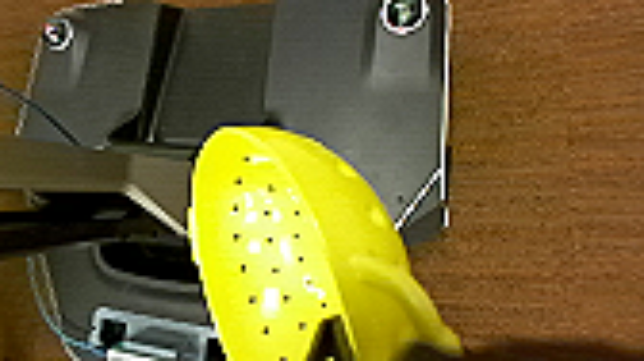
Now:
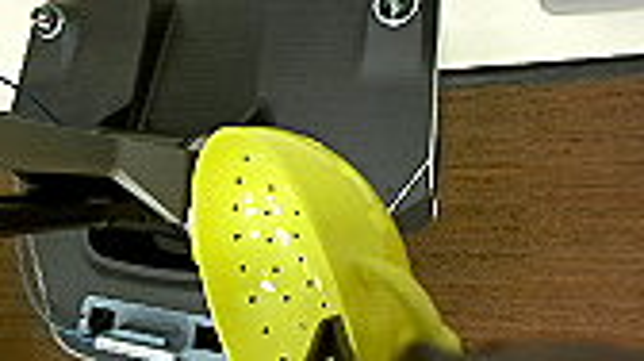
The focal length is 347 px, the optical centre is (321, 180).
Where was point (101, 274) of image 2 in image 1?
[111, 286]
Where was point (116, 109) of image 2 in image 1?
[126, 121]
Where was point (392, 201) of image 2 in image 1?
[403, 213]
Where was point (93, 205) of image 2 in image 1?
[105, 221]
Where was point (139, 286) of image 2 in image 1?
[149, 298]
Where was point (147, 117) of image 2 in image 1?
[156, 128]
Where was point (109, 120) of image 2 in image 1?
[119, 133]
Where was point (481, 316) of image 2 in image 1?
[492, 324]
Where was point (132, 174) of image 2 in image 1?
[143, 189]
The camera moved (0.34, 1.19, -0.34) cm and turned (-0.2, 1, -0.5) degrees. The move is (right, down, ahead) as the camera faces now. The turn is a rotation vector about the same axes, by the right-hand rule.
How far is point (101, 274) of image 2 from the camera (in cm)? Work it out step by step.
Match in image 1: (111, 286)
Lens distortion: small
Corrected for the turn = (111, 286) rotated by (0.2, -1, 0.5) degrees = (102, 284)
Parallax in y = 284 − 274 = 10 px
Pixels from centre = 284 − 180 = 104 px
Depth = (focal length × move down − pixels from centre × move ahead) / parallax = (347 × 1.19 − 104 × (-0.34)) / 10 = (412.93 − (-35.36)) / 10 = 448.29 / 10 = 44.8 cm
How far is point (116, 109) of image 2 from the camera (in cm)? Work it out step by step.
Match in image 1: (126, 121)
Lens distortion: small
Corrected for the turn = (126, 121) rotated by (0.2, -1, 0.5) degrees = (118, 117)
Parallax in y = 117 − 109 = 8 px, too small to triangulate
Depth by eye ≈ 50.1 cm
